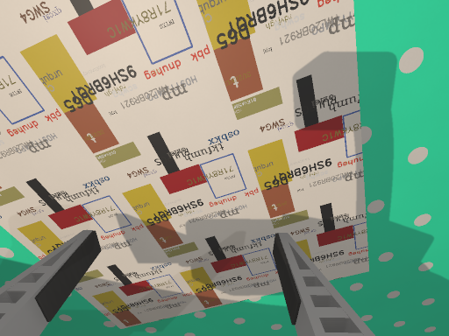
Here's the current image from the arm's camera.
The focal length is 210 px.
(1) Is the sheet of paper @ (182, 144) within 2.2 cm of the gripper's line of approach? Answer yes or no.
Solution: No
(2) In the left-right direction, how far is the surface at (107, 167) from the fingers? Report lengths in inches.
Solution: From here, 1.6 in to the left.
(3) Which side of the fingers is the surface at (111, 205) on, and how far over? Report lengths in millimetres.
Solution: 46 mm to the left or so.
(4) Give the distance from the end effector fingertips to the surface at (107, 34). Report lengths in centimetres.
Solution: It's 9.8 cm.
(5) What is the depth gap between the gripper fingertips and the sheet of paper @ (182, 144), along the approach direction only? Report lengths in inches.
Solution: I'd say 0.7 in.
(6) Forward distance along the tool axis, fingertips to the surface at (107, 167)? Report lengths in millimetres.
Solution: About 17 mm along the axis.
